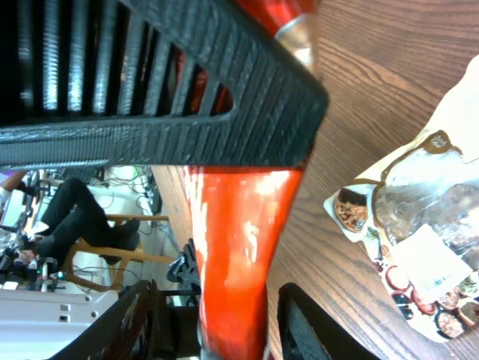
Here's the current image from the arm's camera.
> Range to the packet? Tell me briefly.
Roughly 0.256 m.
> You're trying to reach the packet. Move left or right? Tell me briefly.
From what I can see, right.
